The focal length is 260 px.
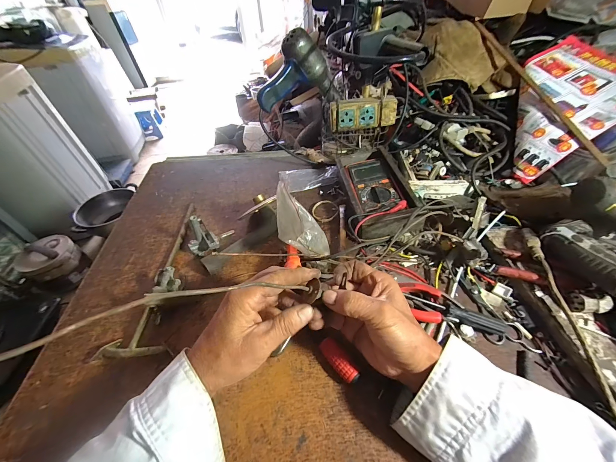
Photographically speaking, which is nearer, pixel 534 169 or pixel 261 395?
pixel 261 395

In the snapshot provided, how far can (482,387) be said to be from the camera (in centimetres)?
23.5

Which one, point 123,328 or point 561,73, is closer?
point 123,328

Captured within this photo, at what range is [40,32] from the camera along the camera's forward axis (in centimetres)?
148.0

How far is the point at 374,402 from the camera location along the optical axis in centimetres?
29.4

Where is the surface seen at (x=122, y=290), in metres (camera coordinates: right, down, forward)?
(-0.279, 0.089, 0.393)

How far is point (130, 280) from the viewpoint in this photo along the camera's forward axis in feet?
1.330

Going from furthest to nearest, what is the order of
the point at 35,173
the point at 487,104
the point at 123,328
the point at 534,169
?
the point at 35,173 > the point at 487,104 > the point at 534,169 > the point at 123,328

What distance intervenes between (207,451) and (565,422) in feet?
1.029

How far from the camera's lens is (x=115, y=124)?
1859 mm

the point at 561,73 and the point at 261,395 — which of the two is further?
the point at 561,73

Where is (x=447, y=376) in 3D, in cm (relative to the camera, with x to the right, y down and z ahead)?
(12.7, 13.4, 24.0)

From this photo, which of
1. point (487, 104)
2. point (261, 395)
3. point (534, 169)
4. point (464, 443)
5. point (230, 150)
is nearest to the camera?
point (464, 443)

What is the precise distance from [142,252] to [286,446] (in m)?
0.361

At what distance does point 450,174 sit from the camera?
20.86 inches

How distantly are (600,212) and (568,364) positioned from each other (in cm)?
20.4

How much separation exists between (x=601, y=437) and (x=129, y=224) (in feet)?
2.183

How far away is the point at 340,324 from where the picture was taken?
31.2 centimetres

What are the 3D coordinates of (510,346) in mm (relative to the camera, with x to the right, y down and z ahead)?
(262, 149, 339)

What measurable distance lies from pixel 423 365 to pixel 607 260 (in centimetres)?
27.5

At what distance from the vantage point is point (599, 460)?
0.216m

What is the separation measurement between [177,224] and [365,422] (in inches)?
16.78

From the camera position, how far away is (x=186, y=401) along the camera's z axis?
0.218m
